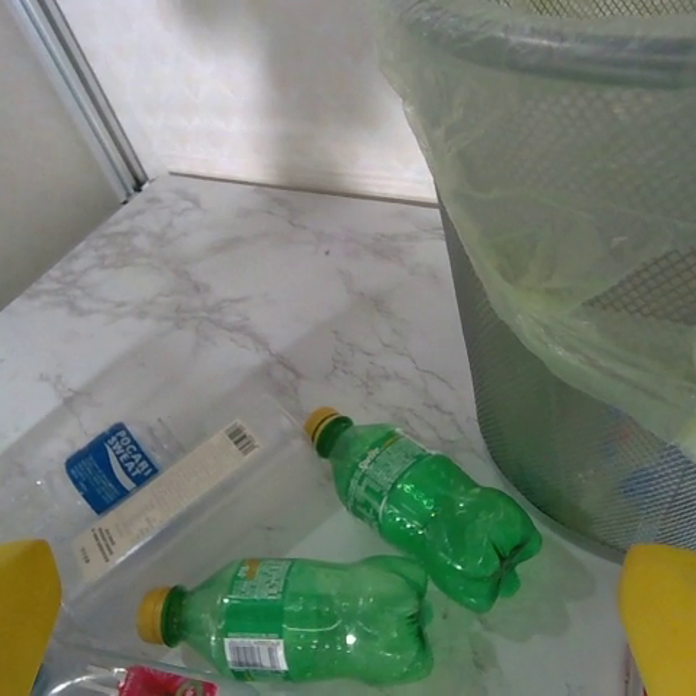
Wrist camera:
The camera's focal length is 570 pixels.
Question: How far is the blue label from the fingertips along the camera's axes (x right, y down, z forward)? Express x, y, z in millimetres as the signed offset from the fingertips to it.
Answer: -145, 38, 274

